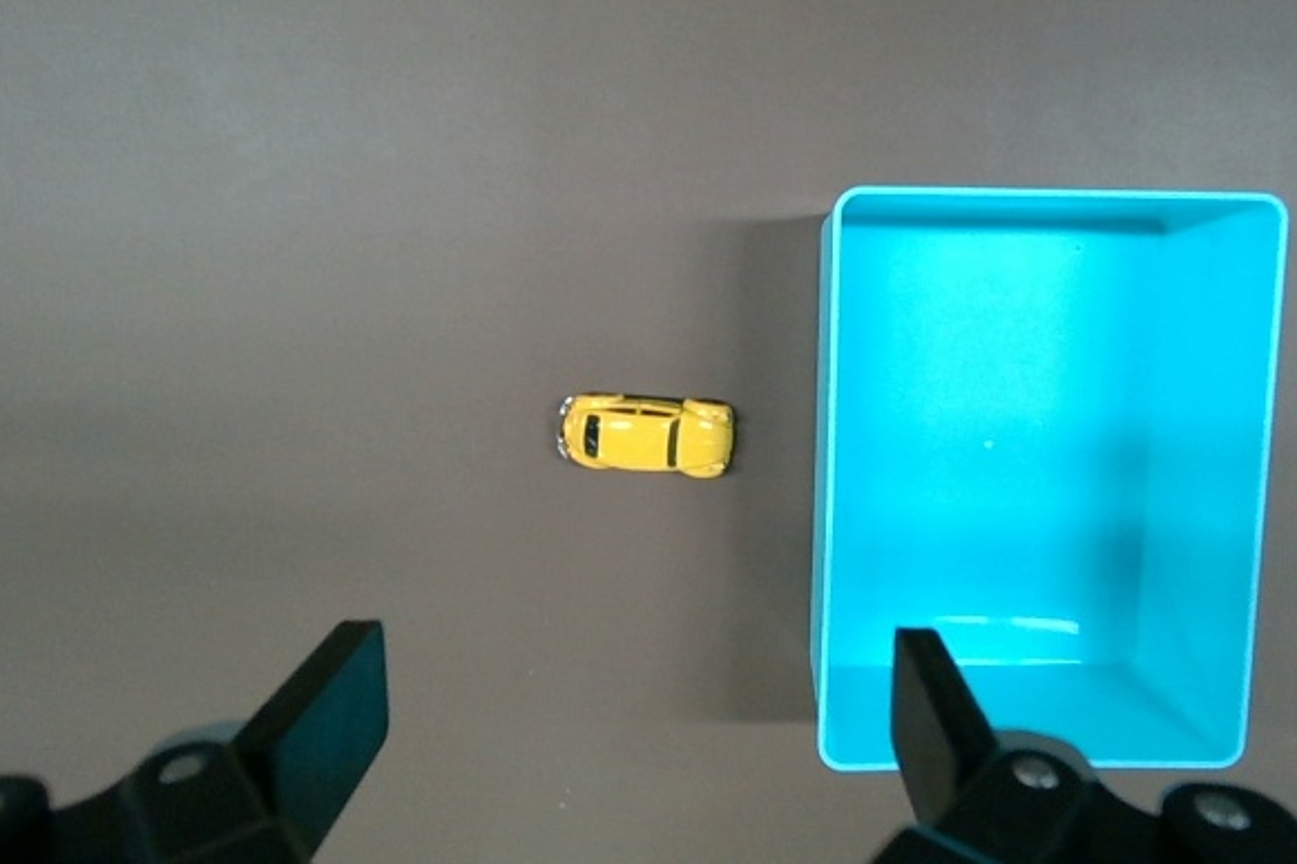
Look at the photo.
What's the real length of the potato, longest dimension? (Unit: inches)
Potato not visible.
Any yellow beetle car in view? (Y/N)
Y.
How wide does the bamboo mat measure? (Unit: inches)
No bamboo mat in view.
